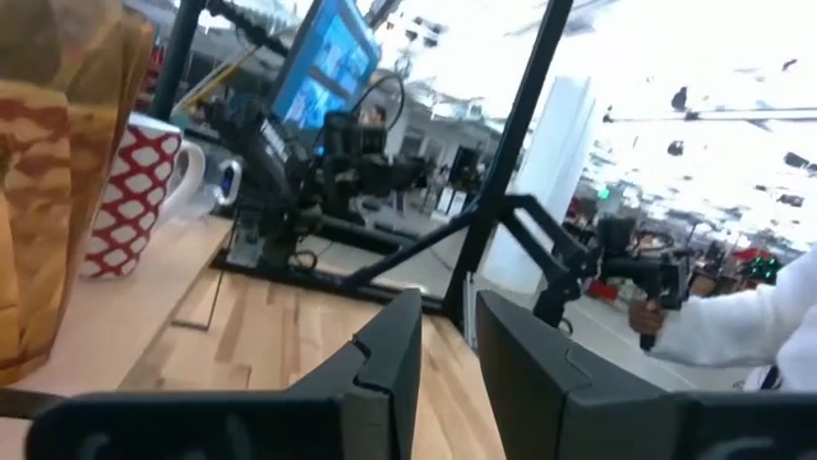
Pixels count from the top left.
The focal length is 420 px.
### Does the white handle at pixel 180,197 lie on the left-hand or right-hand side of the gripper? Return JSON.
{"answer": "left"}

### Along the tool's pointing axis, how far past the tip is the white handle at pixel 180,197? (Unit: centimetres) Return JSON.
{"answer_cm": 23.6}

